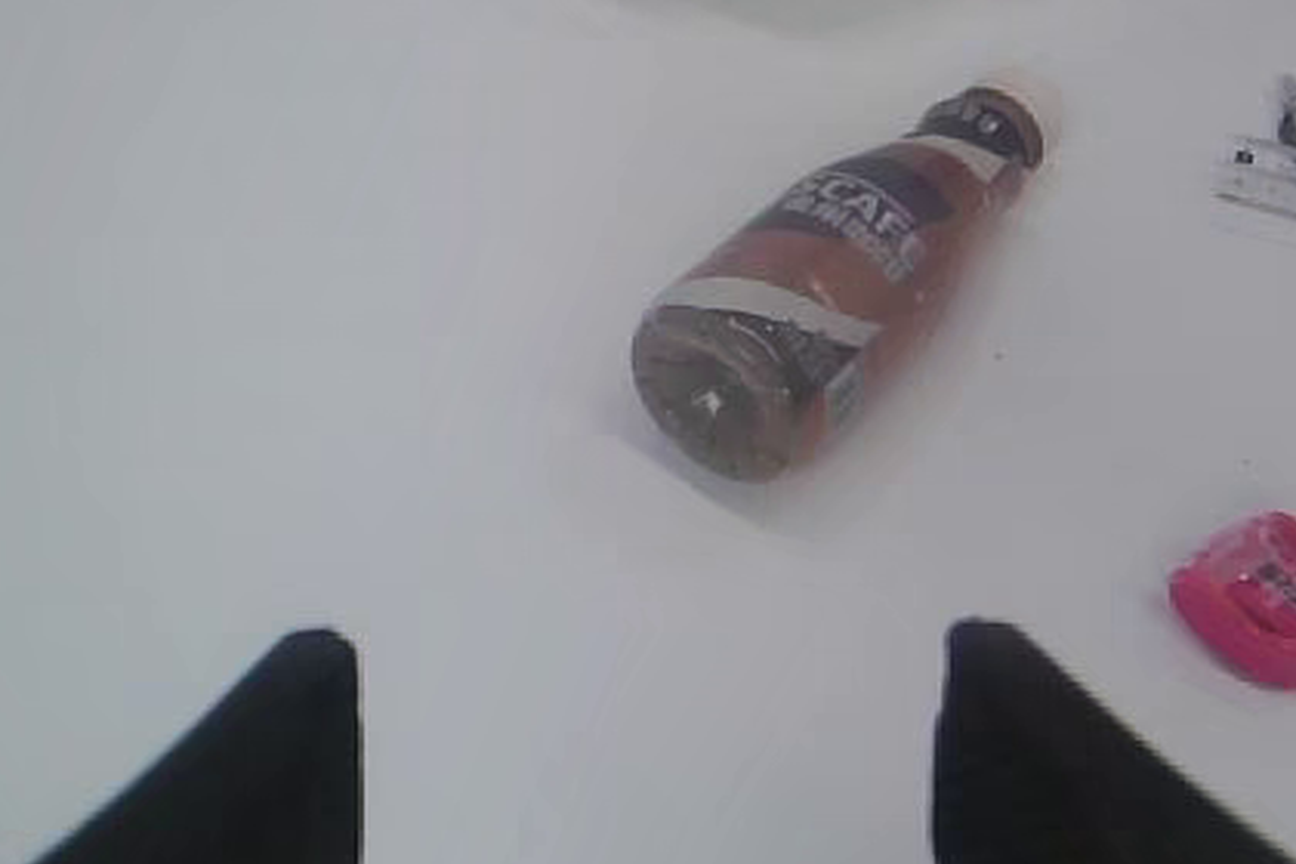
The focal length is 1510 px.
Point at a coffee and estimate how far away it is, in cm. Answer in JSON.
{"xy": [834, 288], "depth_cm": 38.4}
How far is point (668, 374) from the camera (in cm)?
39.5
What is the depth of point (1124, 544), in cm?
40.3
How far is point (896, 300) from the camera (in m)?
0.39
